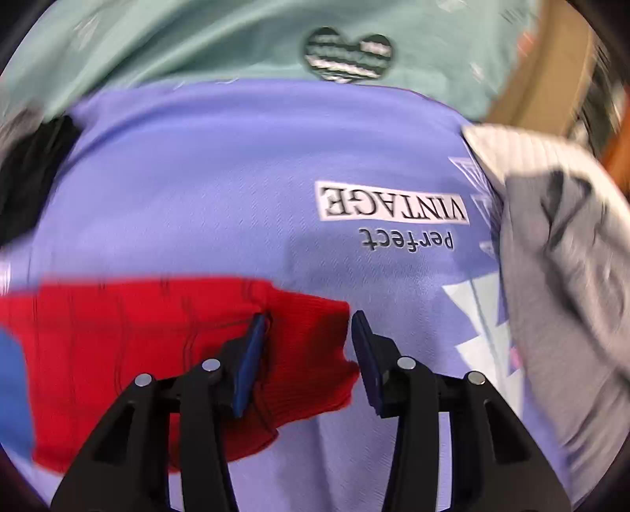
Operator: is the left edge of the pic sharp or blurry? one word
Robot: blurry
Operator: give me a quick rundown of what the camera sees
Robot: A pile of clothes or fabric fills the view, with a purple-blue printed piece in the middle, teal fabric at the top and grey fabric on the right. Two black gripper fingers come in from the bottom, on either side of the end of a red garment.
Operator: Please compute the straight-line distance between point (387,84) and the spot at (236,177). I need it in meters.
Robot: 0.318 m
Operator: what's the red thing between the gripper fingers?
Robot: garment end with ribbed cuff
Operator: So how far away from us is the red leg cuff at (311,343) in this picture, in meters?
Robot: 0.121 m
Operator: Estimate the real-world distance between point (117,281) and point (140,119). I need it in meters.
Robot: 0.182 m
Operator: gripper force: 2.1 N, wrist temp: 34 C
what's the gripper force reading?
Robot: 2.1 N
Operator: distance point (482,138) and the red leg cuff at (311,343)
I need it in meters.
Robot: 0.350 m
